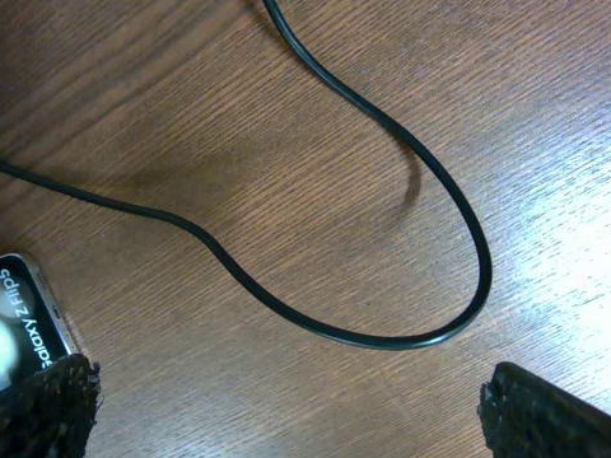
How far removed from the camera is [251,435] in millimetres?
222

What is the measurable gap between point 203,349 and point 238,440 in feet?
0.18

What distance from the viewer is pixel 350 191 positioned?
0.633 feet

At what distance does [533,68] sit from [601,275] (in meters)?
0.10

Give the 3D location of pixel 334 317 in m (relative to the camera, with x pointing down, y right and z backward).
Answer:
(0.044, 0.014, -0.206)

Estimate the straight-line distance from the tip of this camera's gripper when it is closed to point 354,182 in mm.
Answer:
115

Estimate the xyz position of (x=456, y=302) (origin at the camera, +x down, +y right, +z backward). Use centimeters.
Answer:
(3.5, 7.2, -20.1)

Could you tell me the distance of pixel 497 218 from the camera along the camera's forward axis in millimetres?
192

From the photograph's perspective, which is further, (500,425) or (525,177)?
(525,177)

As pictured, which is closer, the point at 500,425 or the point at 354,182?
the point at 500,425

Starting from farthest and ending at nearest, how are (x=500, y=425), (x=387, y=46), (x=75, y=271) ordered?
(x=75, y=271) → (x=387, y=46) → (x=500, y=425)

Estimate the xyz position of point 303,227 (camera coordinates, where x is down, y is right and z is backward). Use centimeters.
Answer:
(-0.1, -0.1, -19.7)

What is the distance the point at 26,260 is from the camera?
0.20 metres

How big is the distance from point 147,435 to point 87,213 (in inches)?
5.00

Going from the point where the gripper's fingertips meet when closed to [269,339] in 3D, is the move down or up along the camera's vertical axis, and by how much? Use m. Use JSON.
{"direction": "down", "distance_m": 0.021}

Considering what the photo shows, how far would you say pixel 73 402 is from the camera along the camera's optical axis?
85mm

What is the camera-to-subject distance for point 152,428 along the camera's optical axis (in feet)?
0.74

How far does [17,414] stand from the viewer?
6.8cm

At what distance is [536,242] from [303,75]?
131 mm

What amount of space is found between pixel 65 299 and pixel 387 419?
0.18 m

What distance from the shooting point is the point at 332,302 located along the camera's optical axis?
0.670 ft

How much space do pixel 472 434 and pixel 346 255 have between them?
0.12 metres

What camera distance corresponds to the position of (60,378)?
0.08 meters

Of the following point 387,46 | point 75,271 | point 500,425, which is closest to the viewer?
point 500,425

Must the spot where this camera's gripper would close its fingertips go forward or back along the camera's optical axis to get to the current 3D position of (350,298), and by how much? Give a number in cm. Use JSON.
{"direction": "forward", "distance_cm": 10.9}

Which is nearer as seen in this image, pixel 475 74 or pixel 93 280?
pixel 475 74

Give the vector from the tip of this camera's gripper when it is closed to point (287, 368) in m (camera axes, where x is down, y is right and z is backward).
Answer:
(0.037, -0.007, -0.118)
